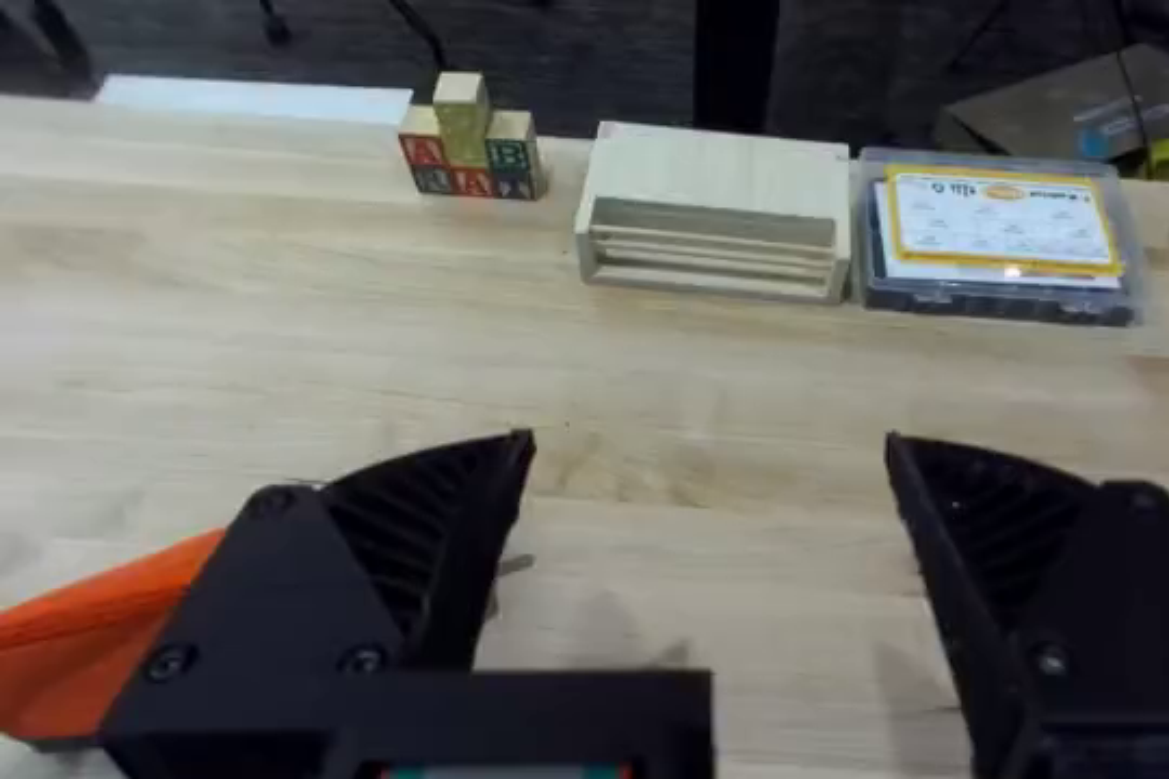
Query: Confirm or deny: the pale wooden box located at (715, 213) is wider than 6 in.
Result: Nope
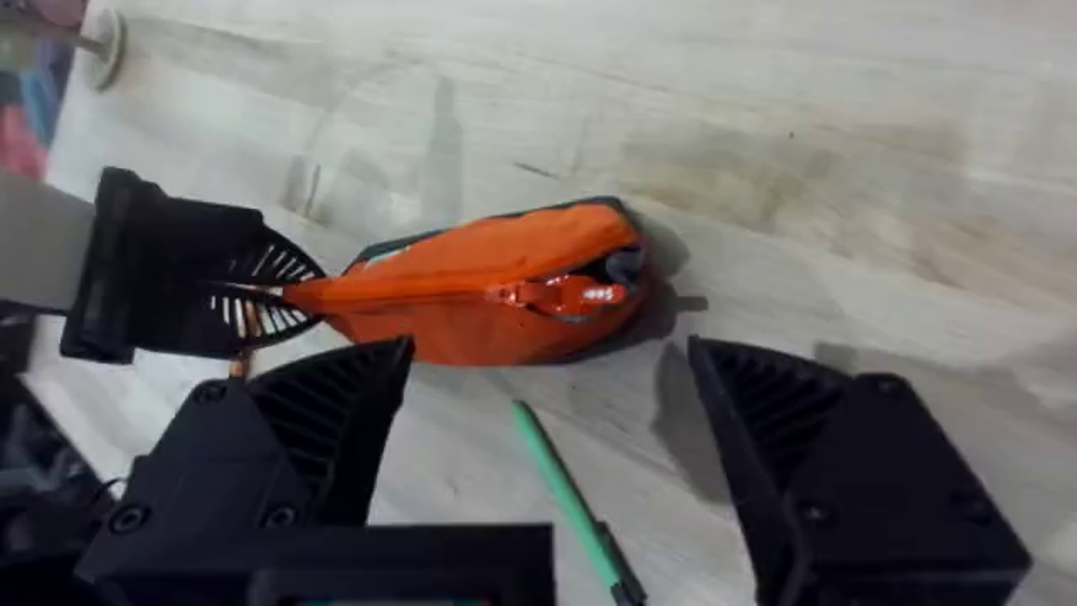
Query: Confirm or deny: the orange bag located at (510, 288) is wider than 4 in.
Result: Nope
